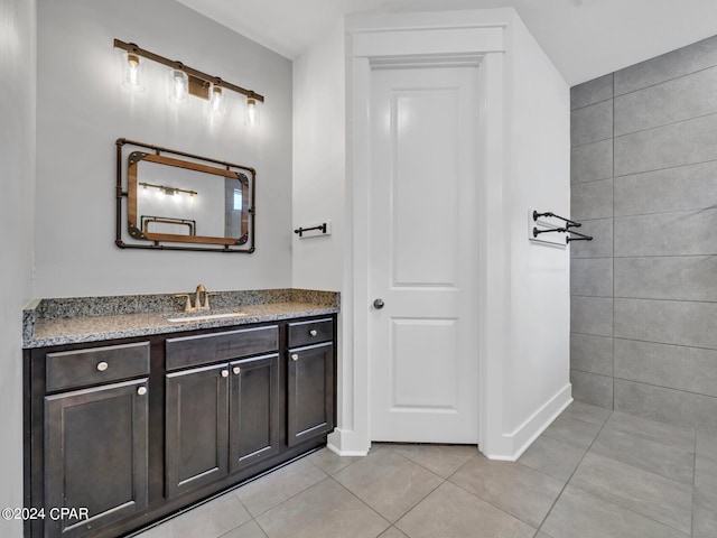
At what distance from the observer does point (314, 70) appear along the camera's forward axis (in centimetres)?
232

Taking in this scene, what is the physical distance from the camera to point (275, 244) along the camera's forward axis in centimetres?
244

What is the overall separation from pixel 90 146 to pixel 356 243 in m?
1.48

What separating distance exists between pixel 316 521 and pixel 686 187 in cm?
315

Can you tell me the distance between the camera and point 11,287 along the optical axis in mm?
925

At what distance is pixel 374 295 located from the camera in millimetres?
2090

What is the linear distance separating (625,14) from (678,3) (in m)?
0.27

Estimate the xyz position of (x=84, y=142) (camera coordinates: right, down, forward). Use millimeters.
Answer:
(-1385, -637, 1684)

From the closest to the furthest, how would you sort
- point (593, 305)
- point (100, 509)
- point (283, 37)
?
1. point (100, 509)
2. point (283, 37)
3. point (593, 305)

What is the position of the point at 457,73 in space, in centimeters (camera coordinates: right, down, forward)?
(61, -121, 206)

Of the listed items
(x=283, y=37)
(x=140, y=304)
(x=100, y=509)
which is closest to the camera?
(x=100, y=509)

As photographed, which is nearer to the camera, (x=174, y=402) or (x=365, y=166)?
(x=174, y=402)

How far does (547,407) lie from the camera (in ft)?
7.95

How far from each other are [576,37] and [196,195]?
2.73 metres

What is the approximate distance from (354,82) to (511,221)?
50.0 inches

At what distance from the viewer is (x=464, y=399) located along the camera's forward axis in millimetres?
2072

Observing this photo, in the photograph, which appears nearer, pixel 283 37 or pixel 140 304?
pixel 140 304

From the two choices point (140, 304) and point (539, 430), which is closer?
point (140, 304)

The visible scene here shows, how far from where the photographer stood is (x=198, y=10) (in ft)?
6.75

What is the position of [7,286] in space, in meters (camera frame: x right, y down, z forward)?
(-0.90, 0.04, 0.86)

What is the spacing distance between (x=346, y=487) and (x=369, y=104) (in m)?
2.16

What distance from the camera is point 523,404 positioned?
214 cm

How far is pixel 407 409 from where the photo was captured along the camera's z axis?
2.10 m
